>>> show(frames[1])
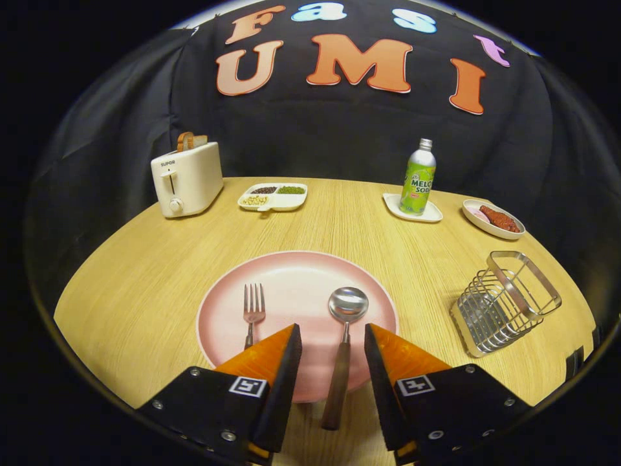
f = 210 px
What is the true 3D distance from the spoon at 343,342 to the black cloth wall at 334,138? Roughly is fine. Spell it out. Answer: Sixty-eight centimetres
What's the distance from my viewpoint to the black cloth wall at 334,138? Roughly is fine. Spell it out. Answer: Sixty-five centimetres
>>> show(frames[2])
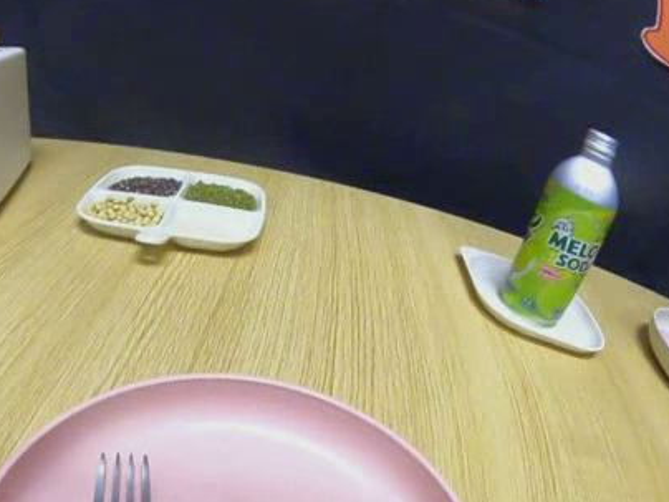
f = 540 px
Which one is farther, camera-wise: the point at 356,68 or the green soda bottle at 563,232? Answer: The point at 356,68
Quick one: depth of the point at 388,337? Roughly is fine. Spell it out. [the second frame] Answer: Thirty-seven centimetres
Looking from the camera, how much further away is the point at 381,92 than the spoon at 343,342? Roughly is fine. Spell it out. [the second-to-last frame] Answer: Thirty-four centimetres
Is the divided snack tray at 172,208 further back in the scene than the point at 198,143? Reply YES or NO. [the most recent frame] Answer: NO
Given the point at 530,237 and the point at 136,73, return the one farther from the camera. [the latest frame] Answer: The point at 136,73
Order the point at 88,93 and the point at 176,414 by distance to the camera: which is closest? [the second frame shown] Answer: The point at 176,414
